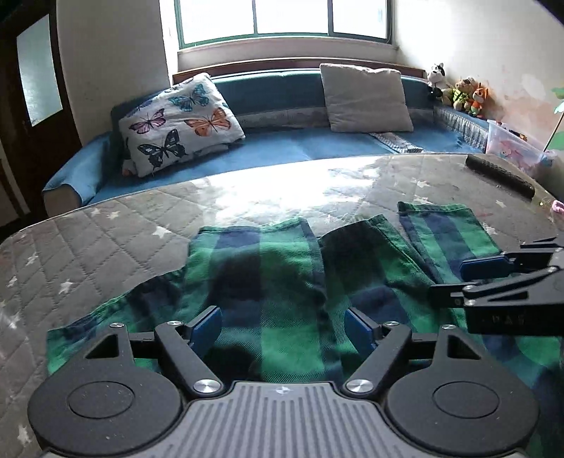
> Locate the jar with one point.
not found
> Where in the image do you see a grey pillow, and how far from the camera (in cm)?
[367, 99], 146.9 centimetres
> farther from camera: the blue sofa @ [300, 148] or the spot at [140, 198]?
blue sofa @ [300, 148]
> At which pixel can you see a butterfly pillow, and how far away, in cm?
[180, 123], 120.5 centimetres
